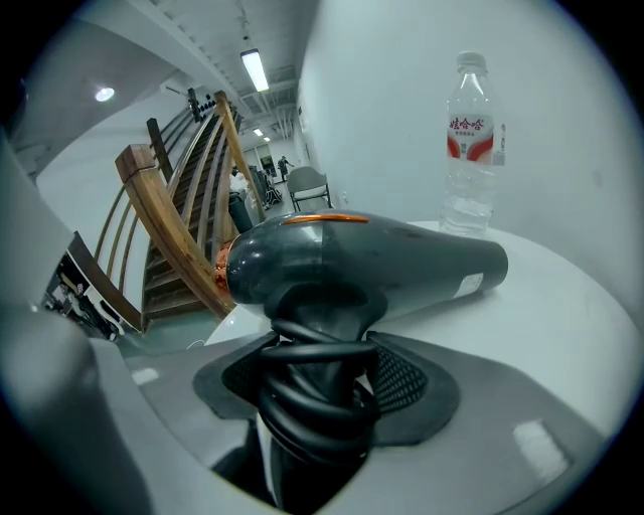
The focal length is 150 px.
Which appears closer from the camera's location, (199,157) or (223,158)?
(199,157)

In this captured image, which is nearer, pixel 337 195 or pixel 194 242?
pixel 194 242

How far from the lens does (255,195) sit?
8.025ft

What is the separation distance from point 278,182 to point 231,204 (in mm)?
2874

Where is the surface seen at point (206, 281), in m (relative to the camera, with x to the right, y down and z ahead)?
(-0.773, 0.170, 0.884)

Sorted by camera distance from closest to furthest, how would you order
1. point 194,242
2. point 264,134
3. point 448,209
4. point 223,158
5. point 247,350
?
point 247,350
point 448,209
point 194,242
point 223,158
point 264,134

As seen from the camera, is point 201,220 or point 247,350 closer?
point 247,350

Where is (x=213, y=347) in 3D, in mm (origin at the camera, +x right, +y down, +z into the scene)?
(-58, 50, 65)

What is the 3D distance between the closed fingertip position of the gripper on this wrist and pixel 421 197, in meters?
0.647

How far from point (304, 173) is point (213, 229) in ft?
3.879

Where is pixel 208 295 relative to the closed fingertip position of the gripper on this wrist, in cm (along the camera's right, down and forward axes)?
(-79.0, 22.7, 81.7)

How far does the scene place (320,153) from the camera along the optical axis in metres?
2.103

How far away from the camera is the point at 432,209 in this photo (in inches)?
18.87

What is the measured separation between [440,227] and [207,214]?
158.6cm

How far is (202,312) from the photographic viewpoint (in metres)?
1.243

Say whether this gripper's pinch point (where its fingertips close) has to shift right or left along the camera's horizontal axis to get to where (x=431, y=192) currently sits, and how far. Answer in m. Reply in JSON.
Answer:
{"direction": "right", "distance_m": 0.412}

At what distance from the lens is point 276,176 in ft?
13.897

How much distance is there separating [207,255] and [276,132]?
4528 millimetres

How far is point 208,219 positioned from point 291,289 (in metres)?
1.790

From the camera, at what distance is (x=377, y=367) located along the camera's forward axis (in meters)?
0.079

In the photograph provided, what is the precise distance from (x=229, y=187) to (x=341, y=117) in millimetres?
1785

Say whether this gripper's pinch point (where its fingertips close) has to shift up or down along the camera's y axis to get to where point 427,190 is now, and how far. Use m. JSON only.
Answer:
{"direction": "up", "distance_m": 0.300}

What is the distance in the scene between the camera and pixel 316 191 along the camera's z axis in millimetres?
1930

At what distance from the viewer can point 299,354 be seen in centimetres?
7.4

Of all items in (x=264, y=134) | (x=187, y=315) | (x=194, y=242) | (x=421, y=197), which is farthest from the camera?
(x=264, y=134)

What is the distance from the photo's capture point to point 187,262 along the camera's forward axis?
0.751 meters

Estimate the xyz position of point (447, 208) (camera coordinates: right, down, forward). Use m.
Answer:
(0.153, -0.057, 0.147)
